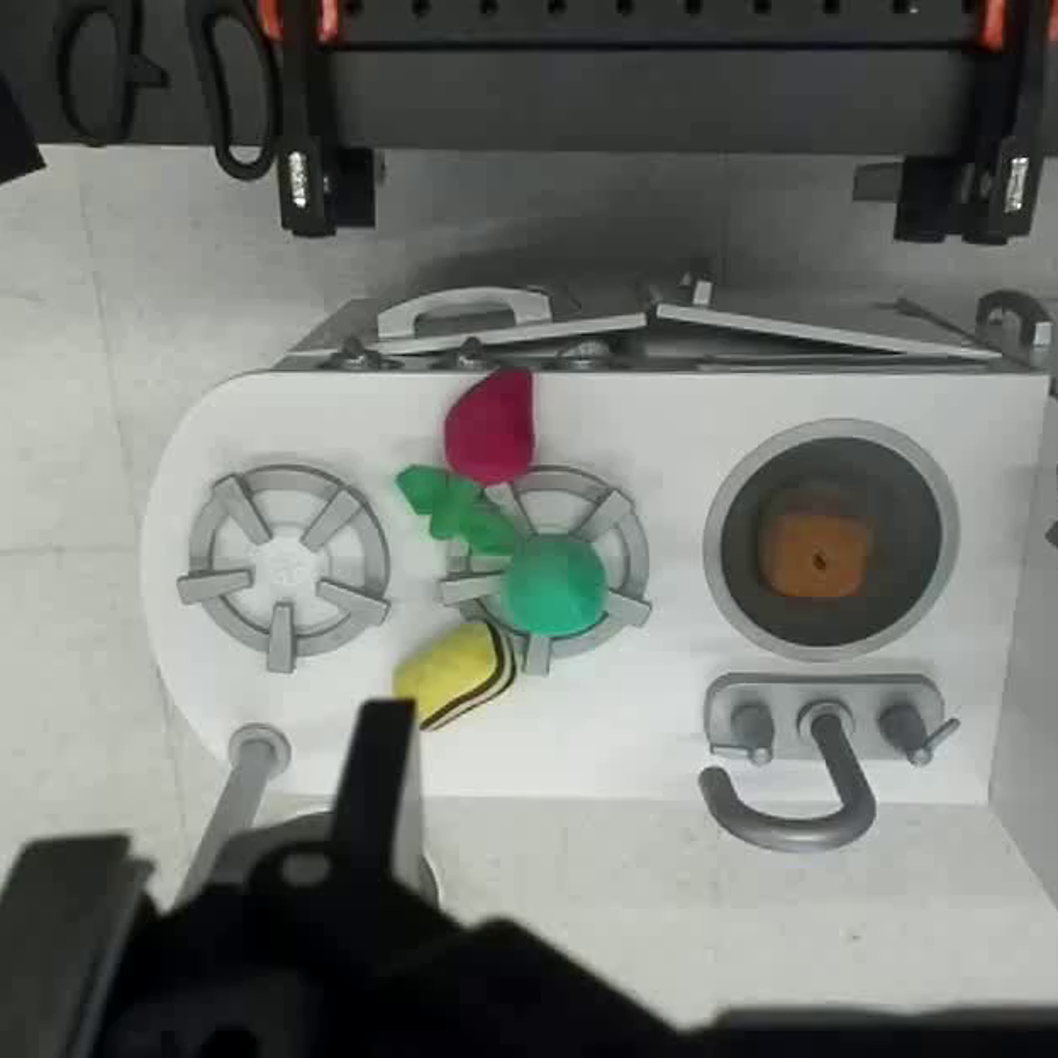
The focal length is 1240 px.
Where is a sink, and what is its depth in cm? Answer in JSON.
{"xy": [904, 543], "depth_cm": 81.7}
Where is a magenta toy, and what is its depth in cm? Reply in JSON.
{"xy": [489, 426], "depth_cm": 76.0}
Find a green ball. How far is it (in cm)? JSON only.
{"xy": [553, 585], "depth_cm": 78.6}
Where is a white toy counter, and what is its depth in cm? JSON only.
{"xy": [645, 729], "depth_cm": 87.5}
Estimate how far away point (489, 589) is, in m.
0.827
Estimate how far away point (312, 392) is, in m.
0.800
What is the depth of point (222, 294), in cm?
123.3
